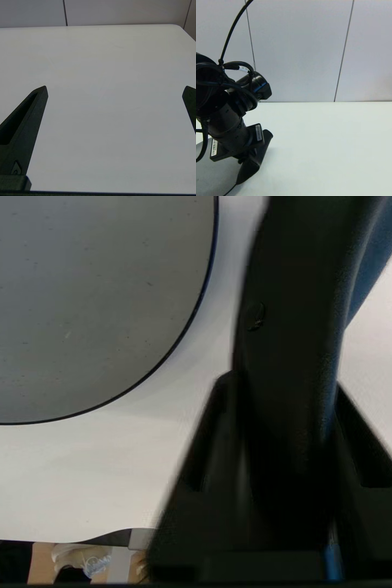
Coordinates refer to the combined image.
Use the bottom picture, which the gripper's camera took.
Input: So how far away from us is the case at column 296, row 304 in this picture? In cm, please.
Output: 8.0 centimetres
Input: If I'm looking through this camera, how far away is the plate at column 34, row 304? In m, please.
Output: 0.198 metres
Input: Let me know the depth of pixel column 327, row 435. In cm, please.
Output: 8.3 centimetres
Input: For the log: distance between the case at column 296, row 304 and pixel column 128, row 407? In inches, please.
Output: 6.6 inches
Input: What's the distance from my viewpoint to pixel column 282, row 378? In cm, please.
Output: 8.5 centimetres
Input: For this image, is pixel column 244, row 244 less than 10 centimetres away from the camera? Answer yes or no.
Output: No
